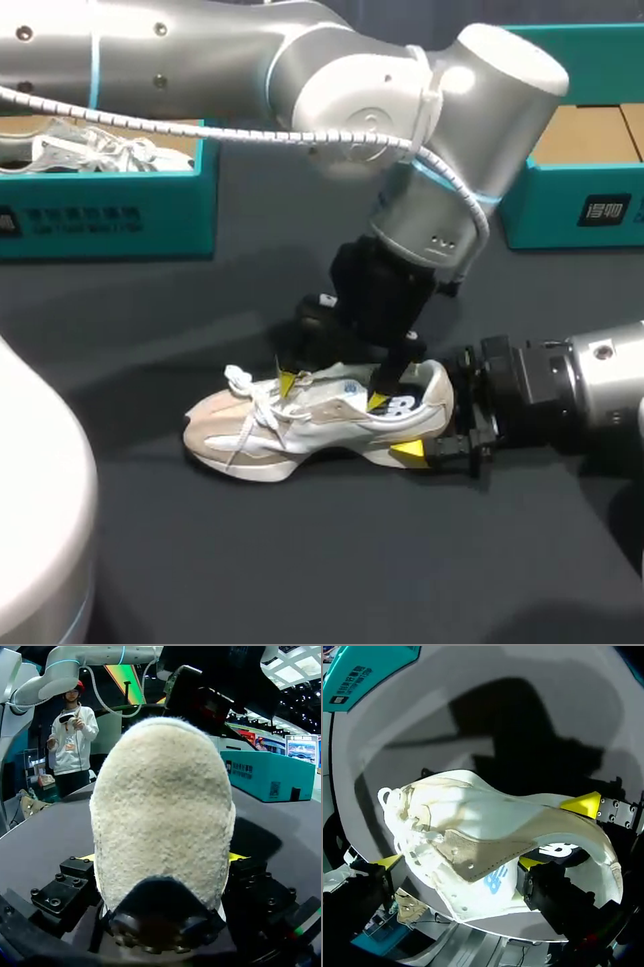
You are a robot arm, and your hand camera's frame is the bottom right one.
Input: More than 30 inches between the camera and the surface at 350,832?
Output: No.
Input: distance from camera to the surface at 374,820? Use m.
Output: 0.29 meters.
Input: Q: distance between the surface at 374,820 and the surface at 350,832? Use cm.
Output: 37 centimeters.
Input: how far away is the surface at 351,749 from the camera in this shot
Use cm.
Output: 25 centimeters.
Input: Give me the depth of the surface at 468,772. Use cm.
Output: 16 centimeters.
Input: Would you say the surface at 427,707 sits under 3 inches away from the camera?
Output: No.
